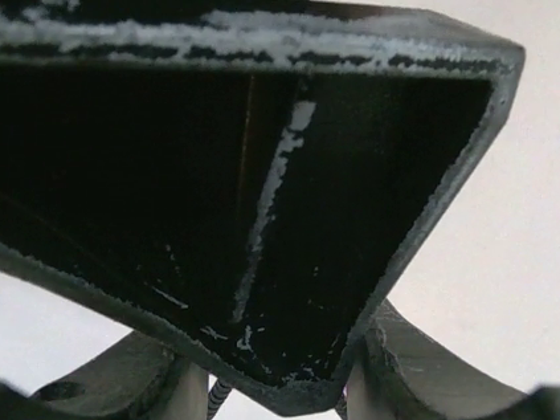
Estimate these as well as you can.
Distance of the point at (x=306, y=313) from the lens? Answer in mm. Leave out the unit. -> 94
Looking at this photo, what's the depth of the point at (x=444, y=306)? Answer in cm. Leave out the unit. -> 39.4
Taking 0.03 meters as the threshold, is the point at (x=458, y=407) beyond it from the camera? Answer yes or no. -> yes
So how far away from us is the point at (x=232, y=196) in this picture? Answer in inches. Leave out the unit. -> 3.2
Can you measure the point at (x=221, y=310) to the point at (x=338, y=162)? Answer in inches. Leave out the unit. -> 1.2
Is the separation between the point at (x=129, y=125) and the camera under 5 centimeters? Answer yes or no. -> no
